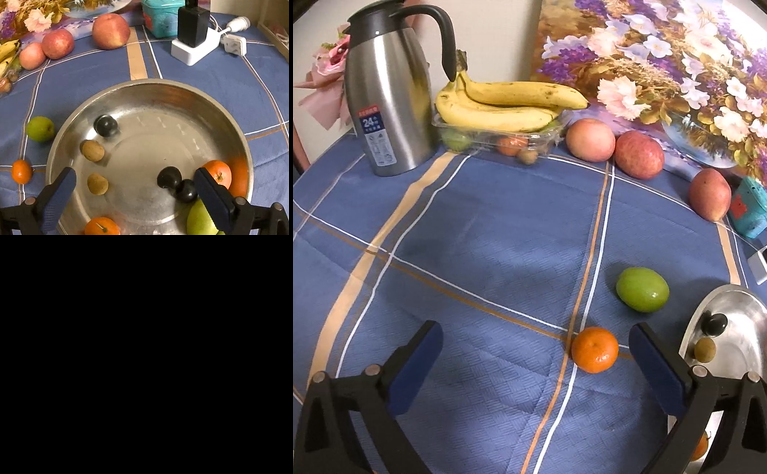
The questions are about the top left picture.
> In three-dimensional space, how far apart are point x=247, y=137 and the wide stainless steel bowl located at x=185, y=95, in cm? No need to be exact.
approx. 11 cm
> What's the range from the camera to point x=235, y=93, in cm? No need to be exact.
approx. 21 cm
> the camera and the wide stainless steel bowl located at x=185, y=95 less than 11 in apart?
yes
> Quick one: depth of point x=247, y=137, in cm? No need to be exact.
approx. 18 cm
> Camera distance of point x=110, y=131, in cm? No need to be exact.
approx. 18 cm
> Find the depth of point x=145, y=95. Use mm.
approx. 197 mm
